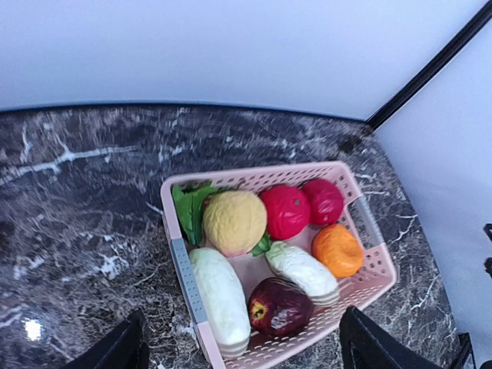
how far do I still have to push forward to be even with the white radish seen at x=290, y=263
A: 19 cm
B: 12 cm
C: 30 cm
A
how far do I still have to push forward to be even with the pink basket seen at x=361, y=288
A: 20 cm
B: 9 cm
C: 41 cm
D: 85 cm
A
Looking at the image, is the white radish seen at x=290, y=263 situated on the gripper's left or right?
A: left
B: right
B
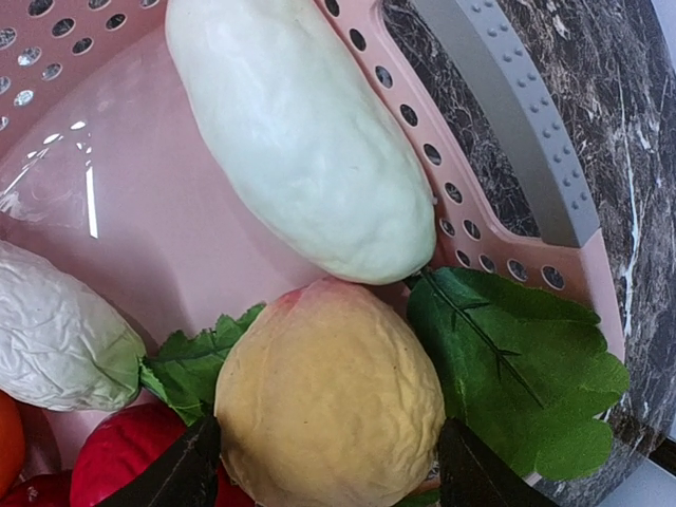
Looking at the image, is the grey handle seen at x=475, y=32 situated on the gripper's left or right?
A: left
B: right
B
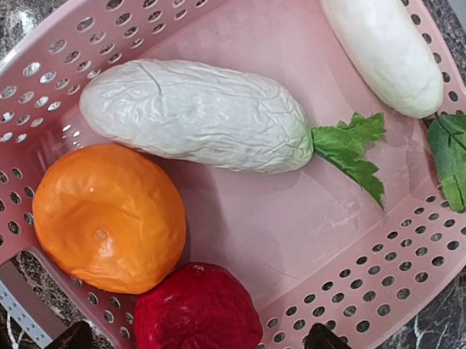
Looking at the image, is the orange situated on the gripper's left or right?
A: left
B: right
A
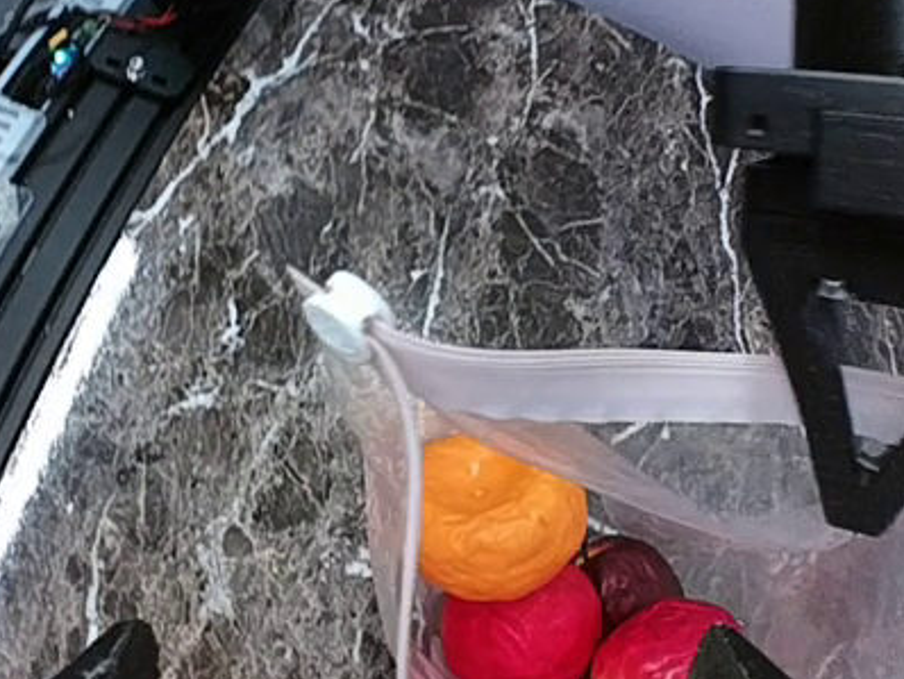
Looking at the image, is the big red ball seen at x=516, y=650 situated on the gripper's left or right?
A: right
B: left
A
